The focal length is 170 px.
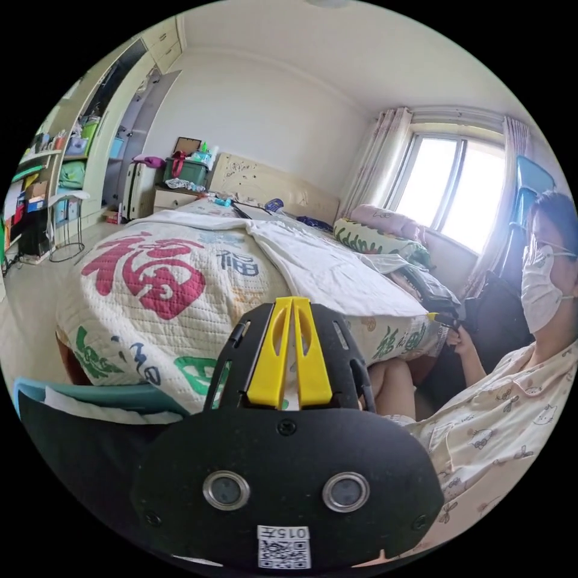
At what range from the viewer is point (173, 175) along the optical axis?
1.981 meters

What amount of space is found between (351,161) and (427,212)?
2.295 meters

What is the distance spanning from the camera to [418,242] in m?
1.681

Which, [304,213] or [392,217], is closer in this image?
[392,217]

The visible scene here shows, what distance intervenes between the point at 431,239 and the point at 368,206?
1.168m

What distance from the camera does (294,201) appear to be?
3522 mm

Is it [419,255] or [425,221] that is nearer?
[419,255]

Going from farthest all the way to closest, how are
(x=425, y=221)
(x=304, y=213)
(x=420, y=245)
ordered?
(x=304, y=213)
(x=425, y=221)
(x=420, y=245)

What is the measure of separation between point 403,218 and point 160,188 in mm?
3627

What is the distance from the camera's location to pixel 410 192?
257.6 cm

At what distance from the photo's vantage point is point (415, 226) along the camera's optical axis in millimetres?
1730

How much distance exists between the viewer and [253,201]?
290.6cm

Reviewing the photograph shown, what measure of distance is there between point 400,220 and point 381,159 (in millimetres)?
1996

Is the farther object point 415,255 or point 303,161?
point 303,161

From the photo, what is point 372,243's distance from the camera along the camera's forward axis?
2006mm

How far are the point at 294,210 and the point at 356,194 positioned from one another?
4.788 ft

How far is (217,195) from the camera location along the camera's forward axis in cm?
244.3

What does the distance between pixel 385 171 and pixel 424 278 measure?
295.5 centimetres

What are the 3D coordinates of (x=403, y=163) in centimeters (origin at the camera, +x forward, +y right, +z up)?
(247.4, 239.9, 284.4)

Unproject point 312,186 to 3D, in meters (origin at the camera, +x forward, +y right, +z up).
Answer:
(3.470, 0.503, 2.572)

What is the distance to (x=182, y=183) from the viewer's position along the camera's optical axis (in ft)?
6.521

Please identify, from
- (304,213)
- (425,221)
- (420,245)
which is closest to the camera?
(420,245)

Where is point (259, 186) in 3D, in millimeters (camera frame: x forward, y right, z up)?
(3084, -660, 2284)
